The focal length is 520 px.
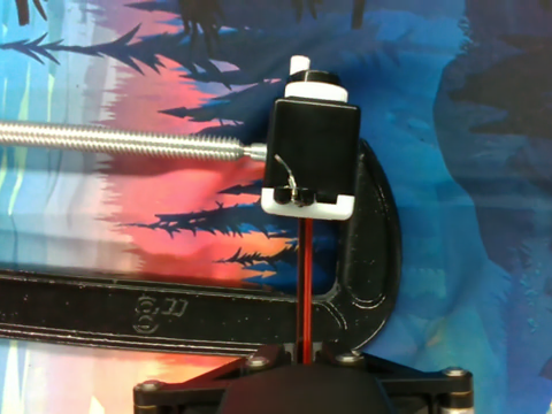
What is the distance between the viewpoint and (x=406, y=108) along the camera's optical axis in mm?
331

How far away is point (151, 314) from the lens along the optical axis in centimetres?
32.2

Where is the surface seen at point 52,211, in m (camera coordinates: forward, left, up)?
(0.330, 0.137, -0.003)

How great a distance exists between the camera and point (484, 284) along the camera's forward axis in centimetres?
32.6

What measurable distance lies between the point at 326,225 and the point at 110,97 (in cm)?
15.7

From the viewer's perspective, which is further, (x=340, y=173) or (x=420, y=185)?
(x=420, y=185)

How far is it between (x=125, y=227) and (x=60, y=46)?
0.390 ft

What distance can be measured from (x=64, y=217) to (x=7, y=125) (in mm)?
62

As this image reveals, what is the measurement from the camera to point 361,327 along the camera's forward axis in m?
0.317

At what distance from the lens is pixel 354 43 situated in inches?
13.01

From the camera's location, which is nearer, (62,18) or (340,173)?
(340,173)

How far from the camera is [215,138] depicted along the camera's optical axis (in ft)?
1.044

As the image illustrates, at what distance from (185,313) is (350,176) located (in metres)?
0.139

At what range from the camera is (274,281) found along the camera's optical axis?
33.2 centimetres

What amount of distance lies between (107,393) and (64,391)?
0.086ft

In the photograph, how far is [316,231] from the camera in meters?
0.331

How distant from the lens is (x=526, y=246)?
0.323 metres

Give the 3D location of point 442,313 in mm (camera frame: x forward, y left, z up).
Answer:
(326, -106, -68)

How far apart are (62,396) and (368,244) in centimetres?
21.2

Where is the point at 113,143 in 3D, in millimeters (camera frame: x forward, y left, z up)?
(314, 96, 38)
